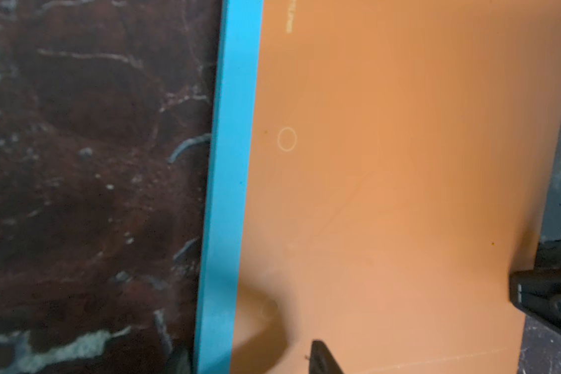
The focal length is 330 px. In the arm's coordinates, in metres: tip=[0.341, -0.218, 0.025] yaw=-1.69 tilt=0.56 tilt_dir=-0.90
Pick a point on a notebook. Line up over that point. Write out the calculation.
Notebook: at (404, 0)
Going straight down, the gripper lands at: (238, 339)
Error right in the image ≈ 0.058 m
Error up in the image ≈ 0.101 m
Image right, in the arm's axes = (cos(yaw), sin(yaw)) = (cos(-1.69), sin(-1.69)) = (-0.119, -0.993)
Image up, in the arm's axes = (-sin(yaw), cos(yaw)) = (0.993, -0.119)
Move = error right × image right + error up × image up = 0.058 × (-0.119, -0.993) + 0.101 × (0.993, -0.119) = (0.093, -0.070) m
Goal = tip + move = (0.341, -0.218) + (0.093, -0.070) = (0.434, -0.288) m
Distance to move = √(0.093² + (-0.070)²) = 0.116 m
Lined up already (within 0.02 m)? 0.116 ≥ 0.02, so no
